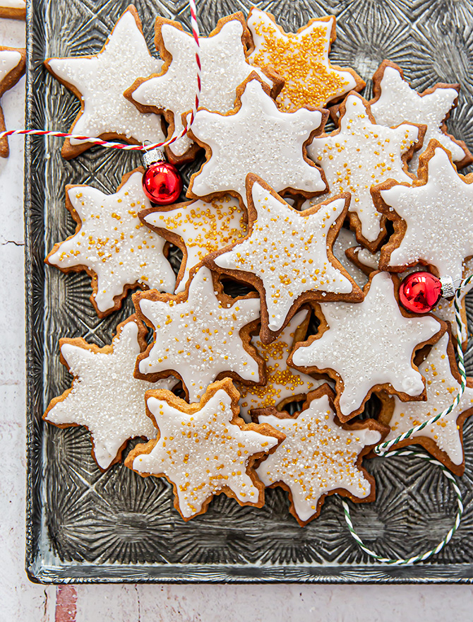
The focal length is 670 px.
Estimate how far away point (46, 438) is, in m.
0.396
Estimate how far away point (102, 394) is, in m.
0.380
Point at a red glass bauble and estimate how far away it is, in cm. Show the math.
Position in the image: (420, 292)
Endpoints: (401, 303), (440, 280)
Span in pixels = √((440 - 401)² + (303 - 280)²) = 45 px
Real span ≈ 2.4 cm
Depth = focal length × real span / span in pixels = 670 × 2.4 / 45 = 35.7 cm
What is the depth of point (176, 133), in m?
0.374
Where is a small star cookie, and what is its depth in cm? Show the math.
Position in the image: (204, 449)
Endpoints: (149, 416), (263, 485)
Span in pixels = √((263 - 149)² + (485 - 416)²) = 133 px
Real span ≈ 7.3 cm
Depth = focal length × real span / span in pixels = 670 × 7.3 / 133 = 36.8 cm
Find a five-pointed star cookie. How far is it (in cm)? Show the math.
Position in the image: (287, 255)
Endpoints: (256, 176), (300, 304)
Span in pixels = √((300 - 256)² + (304 - 176)²) = 135 px
Real span ≈ 7.1 cm
Depth = focal length × real span / span in pixels = 670 × 7.1 / 135 = 35.2 cm
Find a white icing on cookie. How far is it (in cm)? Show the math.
Position in the image: (368, 345)
Endpoints: (296, 365), (428, 316)
Span in pixels = √((428 - 296)² + (365 - 316)²) = 141 px
Real span ≈ 7.6 cm
Depth = focal length × real span / span in pixels = 670 × 7.6 / 141 = 36.1 cm
